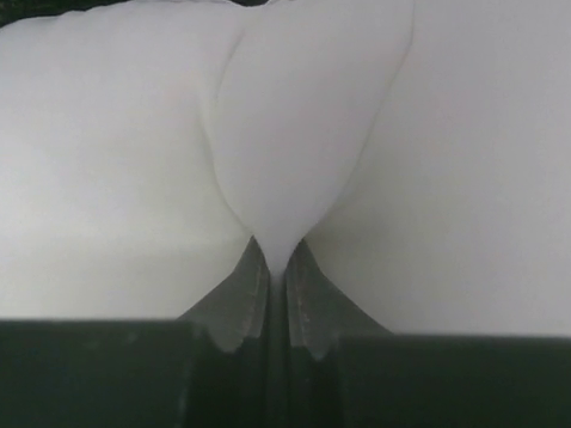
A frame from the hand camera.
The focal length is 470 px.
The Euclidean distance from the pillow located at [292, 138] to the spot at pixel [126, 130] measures 63 millimetres.
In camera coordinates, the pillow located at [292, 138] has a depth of 178 millimetres.
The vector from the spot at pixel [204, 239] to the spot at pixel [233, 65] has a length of 67 millimetres.
